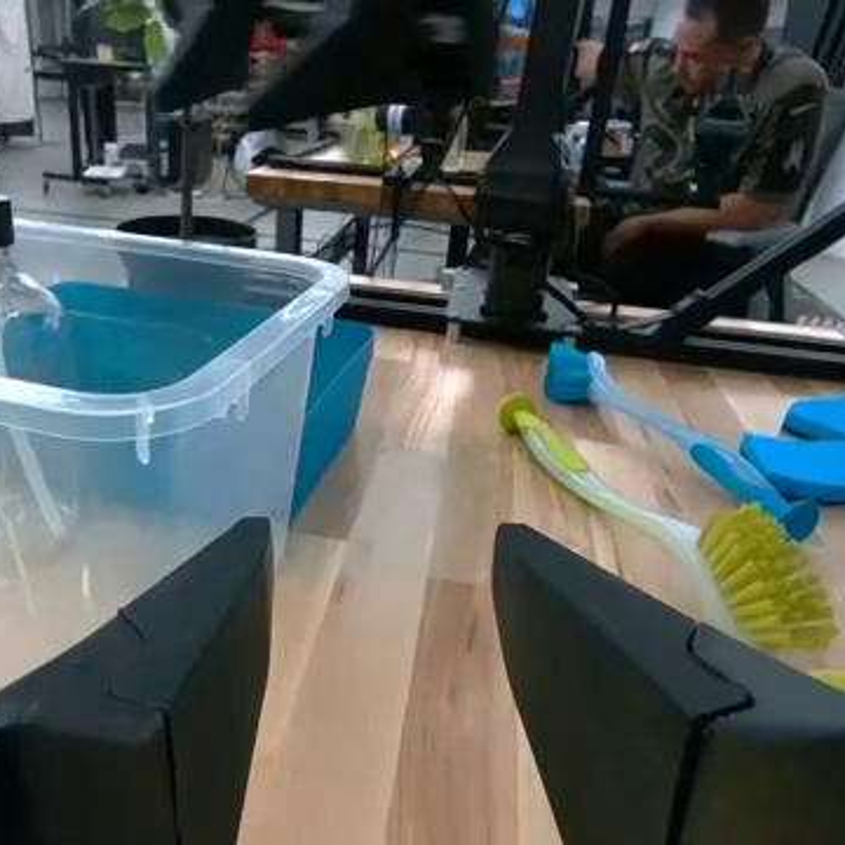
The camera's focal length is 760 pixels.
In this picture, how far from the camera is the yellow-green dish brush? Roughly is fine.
34 cm.
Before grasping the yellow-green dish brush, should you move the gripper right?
Yep.
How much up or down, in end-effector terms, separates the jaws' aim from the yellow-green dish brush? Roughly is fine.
13 cm down.
